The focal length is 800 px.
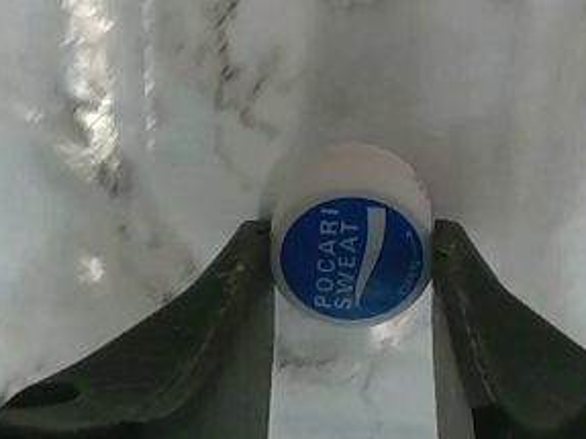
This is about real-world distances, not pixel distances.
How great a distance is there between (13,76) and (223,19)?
39 millimetres

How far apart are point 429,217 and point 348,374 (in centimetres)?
4.9

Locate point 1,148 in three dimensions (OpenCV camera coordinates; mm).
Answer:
(-53, -13, 152)

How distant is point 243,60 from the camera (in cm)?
14.1

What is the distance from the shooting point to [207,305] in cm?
10.7

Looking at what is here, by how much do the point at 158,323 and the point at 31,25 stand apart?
0.067 meters

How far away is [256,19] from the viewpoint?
137mm

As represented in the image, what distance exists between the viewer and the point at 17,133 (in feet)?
0.494

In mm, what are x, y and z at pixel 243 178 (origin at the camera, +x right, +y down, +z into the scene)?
(-9, -8, 152)

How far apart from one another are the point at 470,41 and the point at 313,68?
0.092 feet

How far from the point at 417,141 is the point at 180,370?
2.96 inches

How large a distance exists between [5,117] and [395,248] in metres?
0.074

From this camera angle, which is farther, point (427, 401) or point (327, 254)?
point (427, 401)

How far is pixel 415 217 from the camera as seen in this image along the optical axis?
132mm

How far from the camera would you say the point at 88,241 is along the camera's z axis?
0.527 ft

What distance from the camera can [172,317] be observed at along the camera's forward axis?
0.103 metres

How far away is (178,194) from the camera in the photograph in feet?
0.507

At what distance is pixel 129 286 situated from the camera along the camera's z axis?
165mm

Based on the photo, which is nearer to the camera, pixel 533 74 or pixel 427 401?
pixel 533 74

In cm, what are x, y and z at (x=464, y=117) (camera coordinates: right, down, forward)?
(3.1, -1.9, 14.3)
